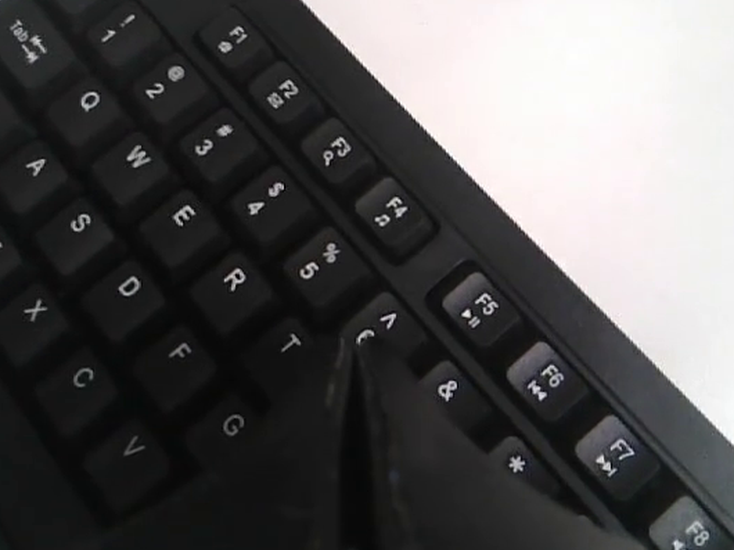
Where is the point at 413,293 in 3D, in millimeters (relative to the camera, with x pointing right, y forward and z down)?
(10, 146, 4)

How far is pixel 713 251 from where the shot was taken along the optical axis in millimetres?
171

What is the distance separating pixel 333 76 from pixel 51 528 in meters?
0.11

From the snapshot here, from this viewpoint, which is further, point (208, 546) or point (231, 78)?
point (231, 78)

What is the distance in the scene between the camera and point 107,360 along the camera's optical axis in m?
0.14

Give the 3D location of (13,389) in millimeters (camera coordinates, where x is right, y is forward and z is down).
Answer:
(-75, 146, 24)

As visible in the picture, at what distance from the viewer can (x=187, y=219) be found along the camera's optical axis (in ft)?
0.49

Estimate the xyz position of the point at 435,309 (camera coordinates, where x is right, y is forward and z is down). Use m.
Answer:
(0.014, 0.145, 0.007)

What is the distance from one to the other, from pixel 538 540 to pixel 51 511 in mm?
116

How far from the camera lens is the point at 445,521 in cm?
6.3

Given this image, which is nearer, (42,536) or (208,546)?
(208,546)

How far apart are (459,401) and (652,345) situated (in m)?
0.05

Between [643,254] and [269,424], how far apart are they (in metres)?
0.12

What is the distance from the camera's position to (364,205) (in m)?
0.15

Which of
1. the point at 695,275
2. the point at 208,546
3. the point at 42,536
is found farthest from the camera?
the point at 695,275

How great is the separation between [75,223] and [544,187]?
11.2 centimetres

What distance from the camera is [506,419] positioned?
13.9 cm

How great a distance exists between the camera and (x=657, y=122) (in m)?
0.18

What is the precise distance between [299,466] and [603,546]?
31 mm

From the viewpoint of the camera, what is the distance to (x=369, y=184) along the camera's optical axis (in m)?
0.15

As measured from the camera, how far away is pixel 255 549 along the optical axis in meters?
0.06

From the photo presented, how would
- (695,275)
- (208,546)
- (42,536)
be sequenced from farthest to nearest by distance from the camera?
(695,275), (42,536), (208,546)

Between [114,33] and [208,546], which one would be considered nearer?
[208,546]
